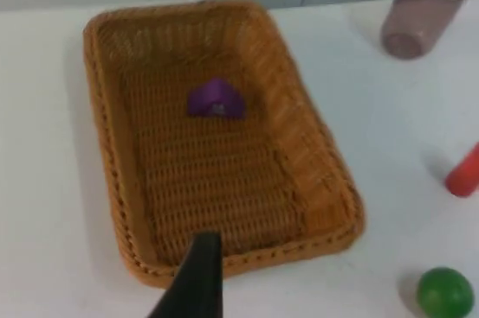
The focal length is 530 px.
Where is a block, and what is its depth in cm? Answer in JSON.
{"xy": [215, 98], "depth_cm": 54.9}
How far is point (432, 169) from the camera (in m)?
0.557
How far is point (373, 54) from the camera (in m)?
0.661
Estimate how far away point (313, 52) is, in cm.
65.4
